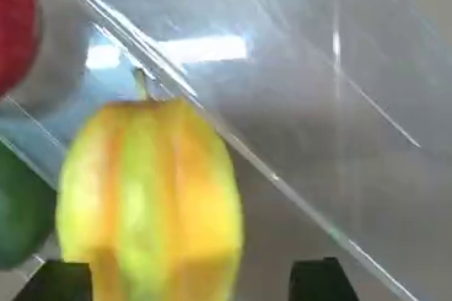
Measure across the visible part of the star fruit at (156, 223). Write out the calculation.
True size ~ 7.1 cm
Edges: (61, 244), (241, 206)
Size in the image = sqrt((241 - 61)**2 + (244 - 206)**2) = 184 px
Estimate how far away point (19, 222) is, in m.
0.242
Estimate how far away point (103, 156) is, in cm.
17.3
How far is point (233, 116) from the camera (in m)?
0.313
